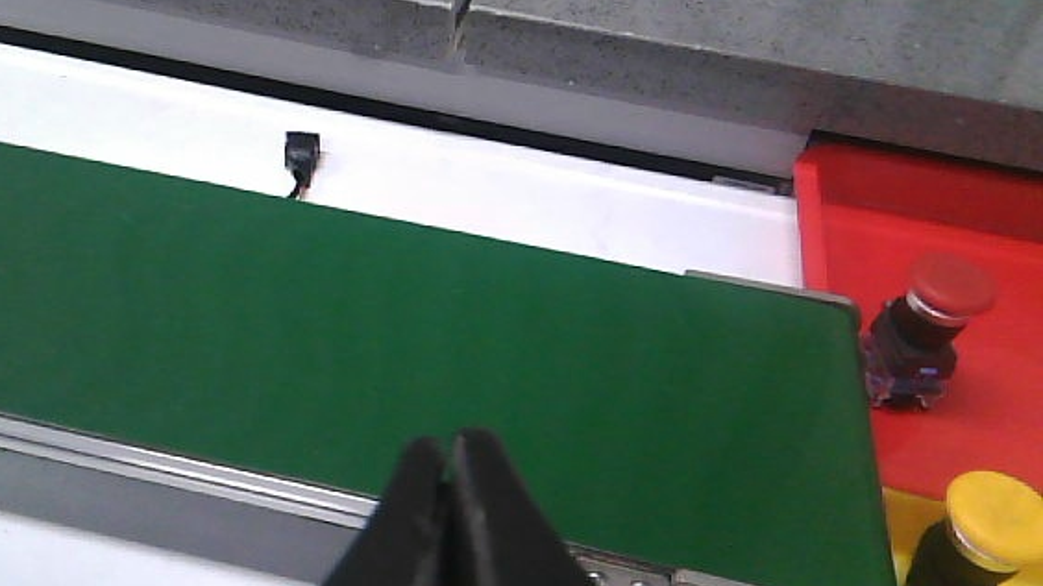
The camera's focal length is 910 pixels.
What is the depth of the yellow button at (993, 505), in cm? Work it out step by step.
Physical size ≈ 3.5 cm
Endpoints: (993, 472), (993, 564)
Apparent size = 564 - 472 = 92 px
Distance = focal length * physical size / apparent size = 910 * 3.5 / 92 = 34.6 cm
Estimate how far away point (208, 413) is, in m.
0.34
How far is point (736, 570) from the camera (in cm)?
31.4
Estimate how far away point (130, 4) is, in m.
0.60
